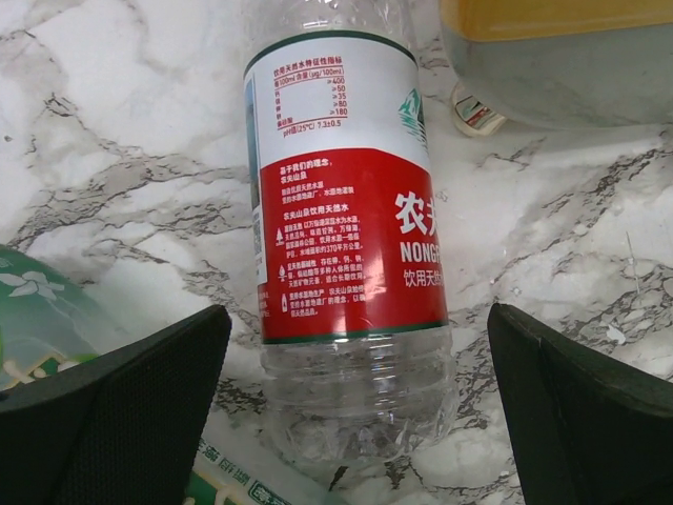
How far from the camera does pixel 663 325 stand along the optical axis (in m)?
0.181

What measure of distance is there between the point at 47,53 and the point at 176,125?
0.216ft

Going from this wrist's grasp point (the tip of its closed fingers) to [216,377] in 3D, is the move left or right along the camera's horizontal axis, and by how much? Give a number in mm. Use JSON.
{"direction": "left", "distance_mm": 44}

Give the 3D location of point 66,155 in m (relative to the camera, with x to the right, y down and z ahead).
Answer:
(-0.114, -0.041, 0.204)

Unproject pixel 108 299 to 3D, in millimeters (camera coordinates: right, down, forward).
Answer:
(-92, 19, 194)

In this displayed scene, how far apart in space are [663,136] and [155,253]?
22.8cm

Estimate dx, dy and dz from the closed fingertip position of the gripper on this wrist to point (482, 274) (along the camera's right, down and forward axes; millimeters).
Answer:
(55, -11, 39)

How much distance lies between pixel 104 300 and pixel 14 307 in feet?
0.185

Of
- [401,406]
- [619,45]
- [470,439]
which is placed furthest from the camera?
[470,439]

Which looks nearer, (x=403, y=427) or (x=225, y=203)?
(x=403, y=427)

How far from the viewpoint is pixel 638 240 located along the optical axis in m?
0.186

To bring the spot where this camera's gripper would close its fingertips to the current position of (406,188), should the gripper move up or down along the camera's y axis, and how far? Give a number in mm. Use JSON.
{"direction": "up", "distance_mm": 39}

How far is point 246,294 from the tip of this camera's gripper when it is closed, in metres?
0.061

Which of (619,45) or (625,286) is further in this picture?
(625,286)

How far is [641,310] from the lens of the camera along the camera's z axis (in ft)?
0.598

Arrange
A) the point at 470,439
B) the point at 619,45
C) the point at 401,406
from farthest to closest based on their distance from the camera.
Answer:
the point at 470,439 → the point at 401,406 → the point at 619,45

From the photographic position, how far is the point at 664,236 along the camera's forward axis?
186 mm

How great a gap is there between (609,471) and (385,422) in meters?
0.068

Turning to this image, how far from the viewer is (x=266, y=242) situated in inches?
5.53

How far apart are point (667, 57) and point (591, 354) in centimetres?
8.6

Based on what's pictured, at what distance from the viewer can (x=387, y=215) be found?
131 mm

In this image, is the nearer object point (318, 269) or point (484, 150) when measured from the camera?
point (318, 269)

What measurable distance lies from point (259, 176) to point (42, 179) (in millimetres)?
115

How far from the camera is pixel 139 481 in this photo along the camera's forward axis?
9.7cm

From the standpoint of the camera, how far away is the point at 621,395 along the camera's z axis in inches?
2.83

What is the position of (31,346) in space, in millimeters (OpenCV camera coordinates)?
(-84, 26, 133)

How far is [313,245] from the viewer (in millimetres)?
130
